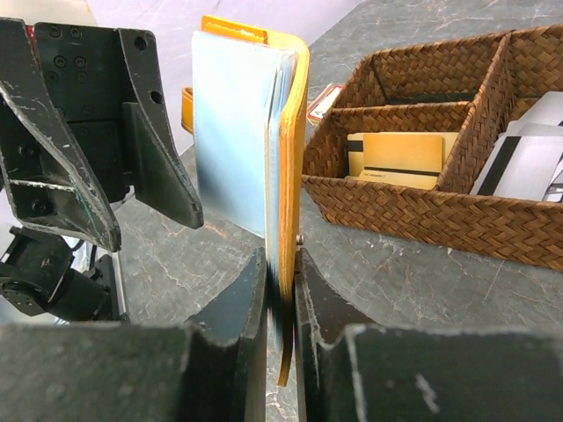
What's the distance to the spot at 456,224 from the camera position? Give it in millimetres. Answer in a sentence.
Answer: It's 288 millimeters away.
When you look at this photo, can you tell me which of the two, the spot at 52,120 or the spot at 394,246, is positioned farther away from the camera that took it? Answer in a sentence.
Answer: I'd go with the spot at 394,246.
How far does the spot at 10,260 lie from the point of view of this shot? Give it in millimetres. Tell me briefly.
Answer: About 431 millimeters.
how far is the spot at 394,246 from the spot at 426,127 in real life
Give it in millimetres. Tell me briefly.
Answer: Approximately 116 millimeters.
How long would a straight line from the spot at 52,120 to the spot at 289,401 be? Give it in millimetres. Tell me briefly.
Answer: Approximately 271 millimeters.
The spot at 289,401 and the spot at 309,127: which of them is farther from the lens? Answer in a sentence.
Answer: I think the spot at 309,127.
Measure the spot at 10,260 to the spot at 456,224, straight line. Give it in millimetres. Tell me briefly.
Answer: 465 millimeters
